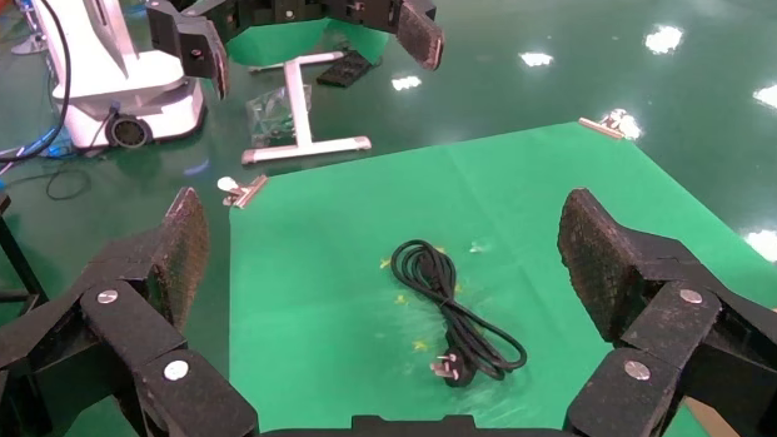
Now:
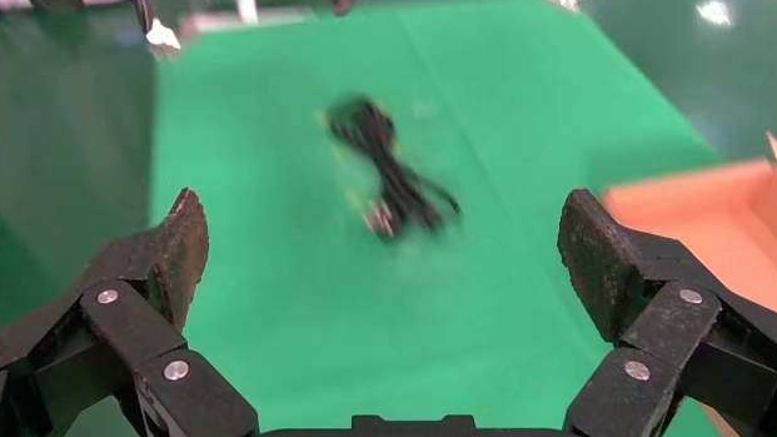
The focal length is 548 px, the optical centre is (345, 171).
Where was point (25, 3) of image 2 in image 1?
[104, 143]
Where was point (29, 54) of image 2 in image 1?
[106, 190]
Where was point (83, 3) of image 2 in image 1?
[155, 139]
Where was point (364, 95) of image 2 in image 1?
[421, 234]
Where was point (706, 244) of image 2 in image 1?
out of view
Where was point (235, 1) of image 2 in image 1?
[293, 134]
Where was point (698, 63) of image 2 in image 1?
[763, 159]
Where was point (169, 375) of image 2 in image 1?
on the gripper
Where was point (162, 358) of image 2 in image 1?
on the gripper
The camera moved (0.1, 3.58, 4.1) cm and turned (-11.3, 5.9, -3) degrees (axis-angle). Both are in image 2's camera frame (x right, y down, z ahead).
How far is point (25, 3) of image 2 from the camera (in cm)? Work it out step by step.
Same point in image 1: (104, 143)
Lens distortion: small
With the camera's turn undone = (104, 143) rotated by (11.3, -5.9, 3) degrees = (28, 12)
Disparity in y = 12 - 3 = 9 px, too small to triangulate
Depth ≈ 219.5 cm
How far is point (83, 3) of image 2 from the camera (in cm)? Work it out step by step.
Same point in image 1: (155, 139)
Lens distortion: small
With the camera's turn undone = (155, 139) rotated by (11.3, -5.9, 3) degrees = (86, 11)
Disparity in y = 11 - 3 = 8 px, too small to triangulate
Depth ≈ 226.1 cm
